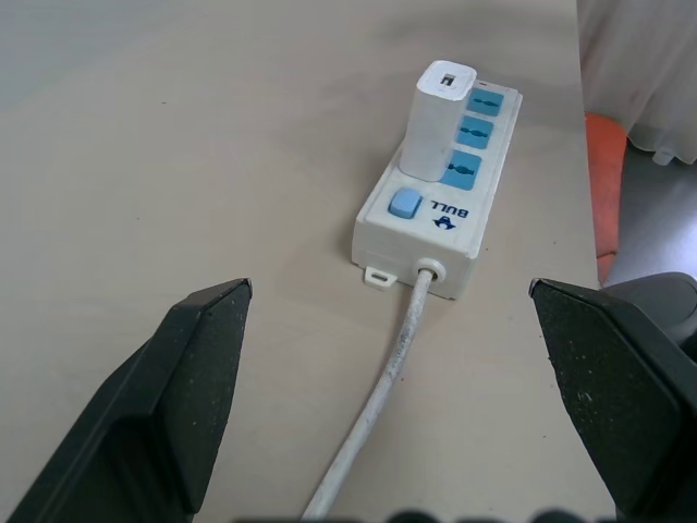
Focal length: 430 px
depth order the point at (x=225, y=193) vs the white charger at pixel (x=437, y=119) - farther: point at (x=225, y=193)
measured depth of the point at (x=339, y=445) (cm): 16.2
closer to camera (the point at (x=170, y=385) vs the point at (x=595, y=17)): point at (x=170, y=385)
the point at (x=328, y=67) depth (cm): 35.0
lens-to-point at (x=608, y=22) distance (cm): 99.0
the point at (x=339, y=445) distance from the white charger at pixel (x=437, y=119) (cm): 13.8
